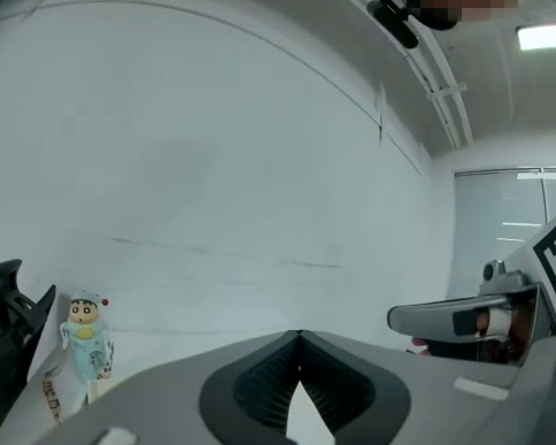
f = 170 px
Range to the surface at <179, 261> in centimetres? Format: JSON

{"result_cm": 55.5}

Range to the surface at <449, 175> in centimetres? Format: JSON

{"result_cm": 157.2}

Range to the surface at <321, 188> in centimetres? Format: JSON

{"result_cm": 86.1}

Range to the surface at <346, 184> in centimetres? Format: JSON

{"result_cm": 95.4}

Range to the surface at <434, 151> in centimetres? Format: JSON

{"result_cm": 178.2}

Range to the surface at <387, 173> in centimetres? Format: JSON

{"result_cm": 119.2}

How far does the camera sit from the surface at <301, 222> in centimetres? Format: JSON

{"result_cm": 79.9}

